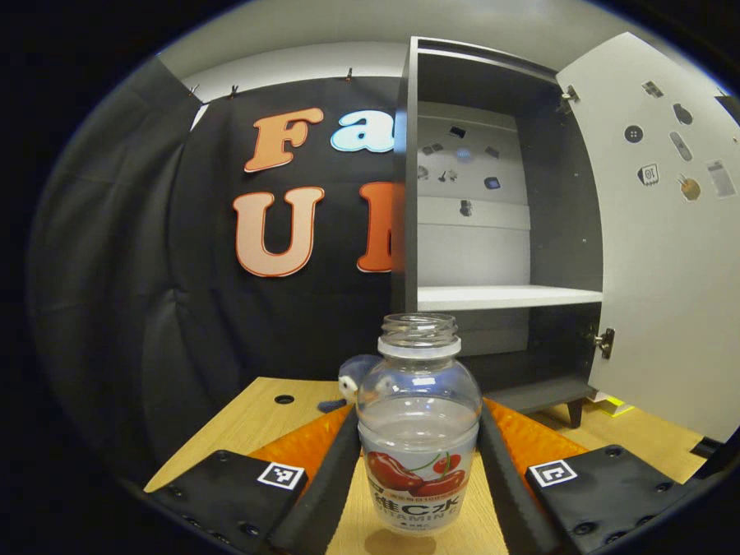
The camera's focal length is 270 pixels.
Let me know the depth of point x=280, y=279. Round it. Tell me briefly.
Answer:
The depth of point x=280, y=279 is 81 centimeters.
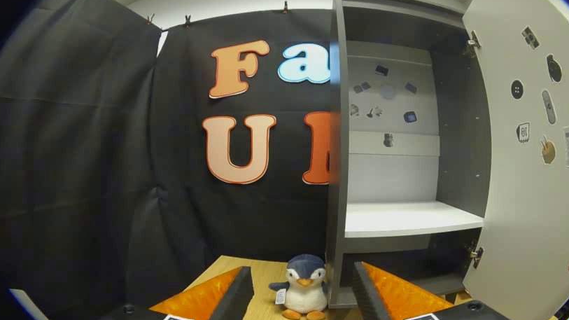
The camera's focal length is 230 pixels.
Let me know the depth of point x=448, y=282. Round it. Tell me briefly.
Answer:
The depth of point x=448, y=282 is 38 centimeters.
